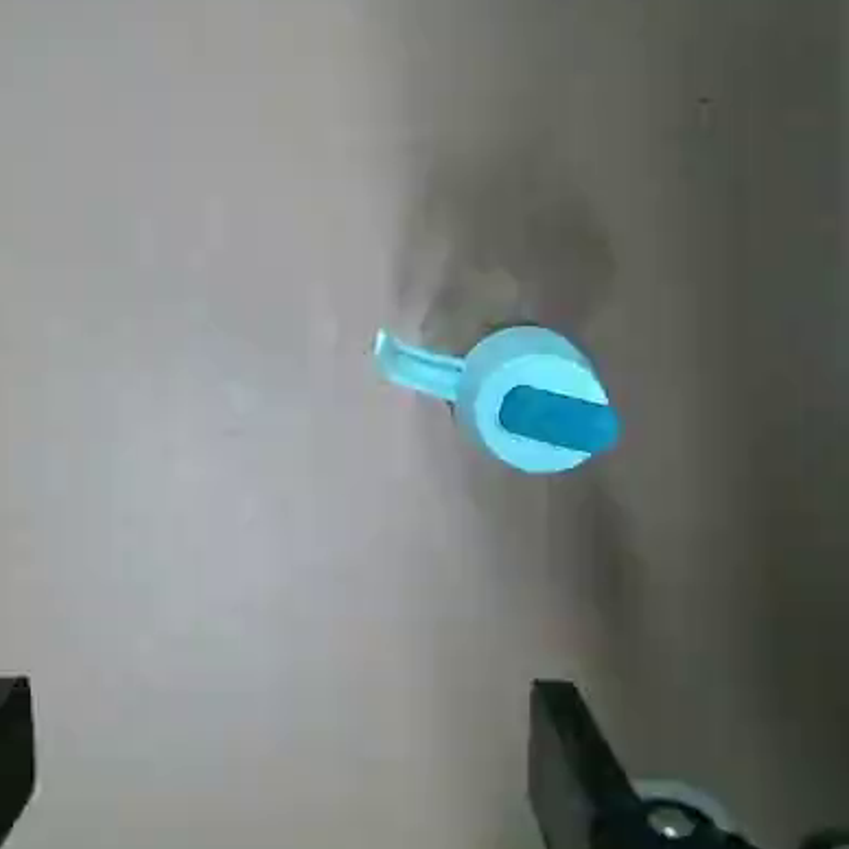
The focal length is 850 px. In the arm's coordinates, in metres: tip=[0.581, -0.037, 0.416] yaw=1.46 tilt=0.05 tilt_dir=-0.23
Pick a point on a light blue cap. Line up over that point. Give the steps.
Light blue cap: at (539, 401)
Spot straight below the gripper: (334, 382)
Error right in the picture ≈ 0.094 m
Error up in the picture ≈ 0.018 m (as if seen from straight overhead; perspective puts the point's pixel below the landing spot)
Picture right, in the arm's axes = (cos(yaw), sin(yaw)) = (cos(1.46), sin(1.46)) = (0.111, 0.994)
Picture up, in the arm's axes = (-sin(yaw), cos(yaw)) = (-0.994, 0.111)
Move = error right · picture right + error up · picture up = 0.094 · (0.111, 0.994) + 0.018 · (-0.994, 0.111) = (-0.007, 0.095) m
Goal = tip + move = (0.581, -0.037) + (-0.007, 0.095) = (0.574, 0.058) m
Length of the move = √((-0.007)² + 0.095²) = 0.095 m
Lined up before the move (within 0.02 m)? 0.095 ≥ 0.02, so no
